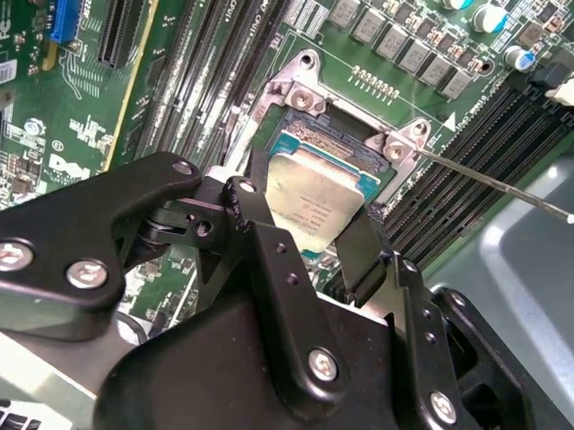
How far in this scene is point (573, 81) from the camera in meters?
0.124

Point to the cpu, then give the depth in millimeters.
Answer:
[315, 198], 146 millimeters

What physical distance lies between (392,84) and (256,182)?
7.1cm

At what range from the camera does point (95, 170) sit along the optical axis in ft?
0.558

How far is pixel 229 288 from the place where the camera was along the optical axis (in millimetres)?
93

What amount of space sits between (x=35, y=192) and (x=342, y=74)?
0.525 feet

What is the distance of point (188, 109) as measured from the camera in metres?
0.149

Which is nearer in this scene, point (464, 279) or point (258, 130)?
point (258, 130)

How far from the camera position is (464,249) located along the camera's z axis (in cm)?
18.7

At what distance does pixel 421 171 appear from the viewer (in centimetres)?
16.4

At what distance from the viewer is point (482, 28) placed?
0.123 m

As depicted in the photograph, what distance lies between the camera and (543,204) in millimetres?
94

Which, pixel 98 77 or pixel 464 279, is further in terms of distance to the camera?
pixel 464 279

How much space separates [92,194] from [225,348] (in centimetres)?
4.4

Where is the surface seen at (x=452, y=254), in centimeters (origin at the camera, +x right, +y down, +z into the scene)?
(8.9, 2.2, 18.9)

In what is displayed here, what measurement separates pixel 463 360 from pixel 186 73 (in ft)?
0.459

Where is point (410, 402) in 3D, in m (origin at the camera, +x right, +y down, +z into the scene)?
(0.024, 0.036, 0.067)

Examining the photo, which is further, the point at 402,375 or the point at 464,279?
the point at 464,279

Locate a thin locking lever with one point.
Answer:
[502,184]
